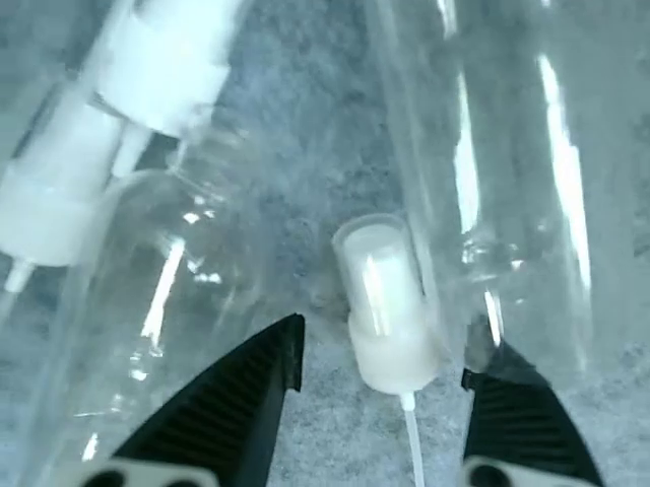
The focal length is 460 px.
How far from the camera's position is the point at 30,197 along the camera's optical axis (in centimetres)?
9.5

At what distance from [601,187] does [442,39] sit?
5.5cm

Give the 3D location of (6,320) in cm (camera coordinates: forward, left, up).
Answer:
(13.6, 9.8, -2.2)

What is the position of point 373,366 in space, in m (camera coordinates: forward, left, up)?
(0.114, -0.009, -0.031)

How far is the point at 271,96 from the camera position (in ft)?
0.360

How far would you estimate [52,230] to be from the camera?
0.331ft

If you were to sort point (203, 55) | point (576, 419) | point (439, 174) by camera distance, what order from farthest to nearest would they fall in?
point (576, 419), point (439, 174), point (203, 55)

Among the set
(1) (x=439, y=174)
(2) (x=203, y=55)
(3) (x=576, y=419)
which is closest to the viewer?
(2) (x=203, y=55)

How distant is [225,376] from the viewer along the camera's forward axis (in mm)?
98

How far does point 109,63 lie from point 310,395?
105 mm

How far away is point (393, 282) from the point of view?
0.109 metres

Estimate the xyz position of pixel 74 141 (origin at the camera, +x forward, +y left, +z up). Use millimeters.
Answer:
(95, 54, 21)

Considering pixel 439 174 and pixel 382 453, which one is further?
pixel 382 453

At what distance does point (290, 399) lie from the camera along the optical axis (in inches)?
5.67

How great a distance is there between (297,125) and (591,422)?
0.419 feet

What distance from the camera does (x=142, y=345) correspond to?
0.431 ft

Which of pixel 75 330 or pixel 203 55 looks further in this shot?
pixel 75 330

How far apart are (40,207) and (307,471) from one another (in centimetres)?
11.6

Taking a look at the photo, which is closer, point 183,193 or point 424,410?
point 183,193

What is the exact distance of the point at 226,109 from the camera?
11.1 centimetres

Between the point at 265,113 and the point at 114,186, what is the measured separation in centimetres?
3.8

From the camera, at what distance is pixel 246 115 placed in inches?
4.38
